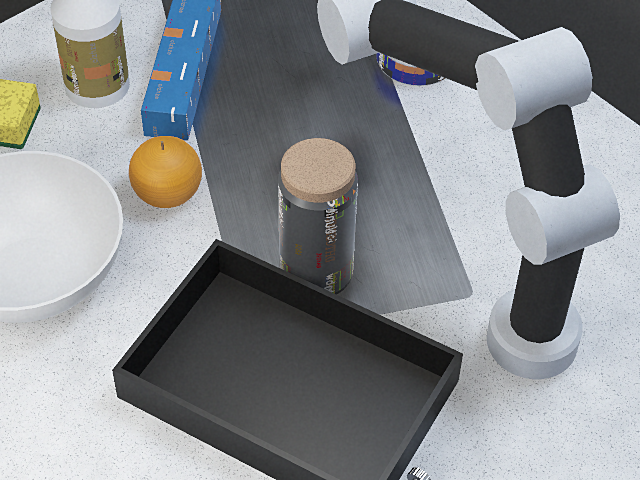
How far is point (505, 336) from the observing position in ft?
3.928

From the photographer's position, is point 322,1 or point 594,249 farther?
point 594,249

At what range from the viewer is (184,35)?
142.0 centimetres

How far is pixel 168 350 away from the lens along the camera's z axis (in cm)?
122.2

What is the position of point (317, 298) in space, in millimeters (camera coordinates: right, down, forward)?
(-2, 52, 1222)

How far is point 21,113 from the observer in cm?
135.4

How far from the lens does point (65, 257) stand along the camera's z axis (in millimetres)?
1283

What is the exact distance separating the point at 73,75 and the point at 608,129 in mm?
538

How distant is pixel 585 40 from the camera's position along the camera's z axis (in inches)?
69.23

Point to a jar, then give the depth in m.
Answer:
(318, 213), 1.159 m

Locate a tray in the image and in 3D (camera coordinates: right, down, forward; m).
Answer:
[286, 373], at (-0.029, 0.116, 1.209)

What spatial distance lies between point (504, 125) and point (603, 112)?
388 millimetres

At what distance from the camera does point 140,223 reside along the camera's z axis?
131.5 cm

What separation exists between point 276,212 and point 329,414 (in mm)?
231

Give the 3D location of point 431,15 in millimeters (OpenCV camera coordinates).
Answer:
(90, -180, 1116)

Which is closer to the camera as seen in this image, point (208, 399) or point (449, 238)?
point (208, 399)

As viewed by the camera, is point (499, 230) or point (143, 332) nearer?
point (143, 332)

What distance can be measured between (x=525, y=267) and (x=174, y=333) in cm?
31.9

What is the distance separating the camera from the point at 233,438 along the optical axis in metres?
1.133
